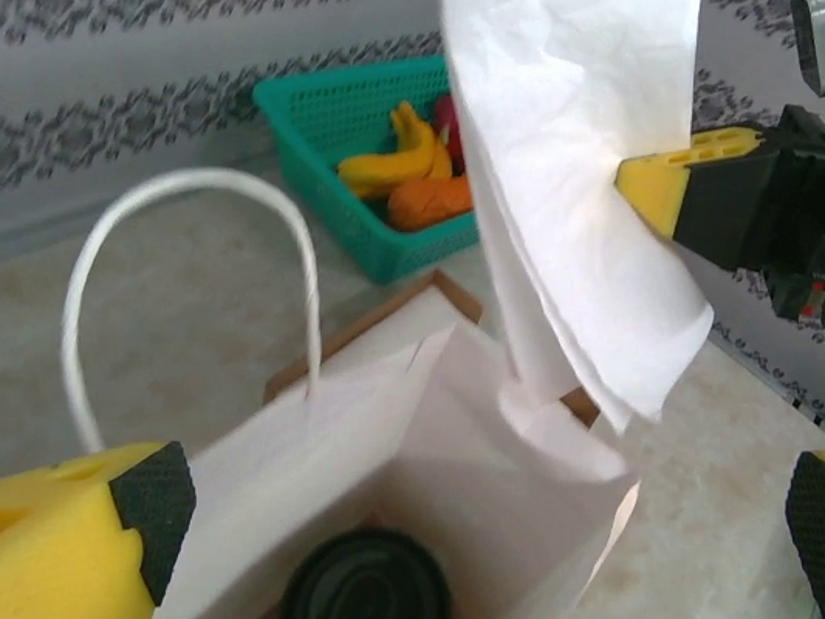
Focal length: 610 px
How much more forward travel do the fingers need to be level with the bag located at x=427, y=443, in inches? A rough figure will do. Approximately 8 inches.
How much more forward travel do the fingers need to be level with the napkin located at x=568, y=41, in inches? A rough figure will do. Approximately 7 inches.
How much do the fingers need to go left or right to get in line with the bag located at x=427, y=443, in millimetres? Something like 35 millimetres to the left.
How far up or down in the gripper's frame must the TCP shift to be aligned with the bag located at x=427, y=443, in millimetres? The up/down offset of the bag located at x=427, y=443 from the tool axis, in the end effector's frame, is 174 millimetres down.
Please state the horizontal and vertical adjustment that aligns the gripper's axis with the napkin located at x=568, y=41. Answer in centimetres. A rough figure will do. It's 3 centimetres to the right and 4 centimetres up.
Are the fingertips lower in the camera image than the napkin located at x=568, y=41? Yes.
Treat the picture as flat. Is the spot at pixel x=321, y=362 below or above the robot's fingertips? In the picture, the spot at pixel x=321, y=362 is above the robot's fingertips.
